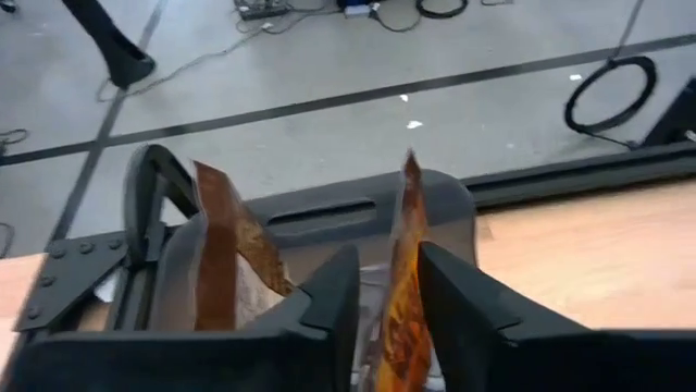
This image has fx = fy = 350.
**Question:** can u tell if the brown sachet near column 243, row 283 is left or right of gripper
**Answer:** Left

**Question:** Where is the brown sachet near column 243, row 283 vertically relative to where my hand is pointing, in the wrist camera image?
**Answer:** Down: 0.6 centimeters

